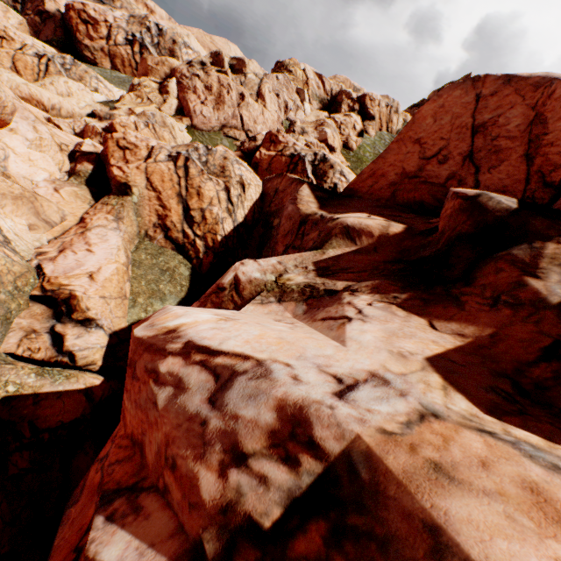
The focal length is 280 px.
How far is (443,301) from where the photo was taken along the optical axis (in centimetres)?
825

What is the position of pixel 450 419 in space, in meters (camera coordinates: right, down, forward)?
(2.43, 1.99, 4.01)

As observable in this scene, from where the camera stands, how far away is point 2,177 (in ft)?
47.3

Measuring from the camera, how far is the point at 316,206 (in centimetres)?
1889

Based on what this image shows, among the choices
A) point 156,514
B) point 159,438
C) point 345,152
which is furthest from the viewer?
point 345,152

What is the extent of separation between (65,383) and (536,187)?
958 inches

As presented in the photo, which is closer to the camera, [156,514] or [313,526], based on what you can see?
[313,526]

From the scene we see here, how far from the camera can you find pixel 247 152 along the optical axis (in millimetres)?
30859

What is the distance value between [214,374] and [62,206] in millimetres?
18772

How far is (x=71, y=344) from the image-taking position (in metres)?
12.3

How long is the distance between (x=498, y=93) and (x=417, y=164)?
6.09 metres

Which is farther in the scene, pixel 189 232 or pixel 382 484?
pixel 189 232

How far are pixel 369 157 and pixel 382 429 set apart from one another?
157 feet

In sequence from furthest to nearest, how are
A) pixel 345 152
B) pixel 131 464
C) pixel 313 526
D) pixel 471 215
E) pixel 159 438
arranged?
1. pixel 345 152
2. pixel 471 215
3. pixel 131 464
4. pixel 159 438
5. pixel 313 526

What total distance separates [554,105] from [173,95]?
108 ft

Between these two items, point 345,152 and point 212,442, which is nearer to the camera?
point 212,442

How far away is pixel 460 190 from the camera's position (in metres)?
11.4

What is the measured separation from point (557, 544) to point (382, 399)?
7.44ft

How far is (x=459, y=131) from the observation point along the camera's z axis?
19766mm

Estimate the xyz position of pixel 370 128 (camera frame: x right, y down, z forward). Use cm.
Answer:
(1595, -2699, 4978)

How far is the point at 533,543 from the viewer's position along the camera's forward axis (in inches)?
84.7

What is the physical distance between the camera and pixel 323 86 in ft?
166

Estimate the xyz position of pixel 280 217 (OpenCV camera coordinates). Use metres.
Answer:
(-0.03, -4.99, 22.31)
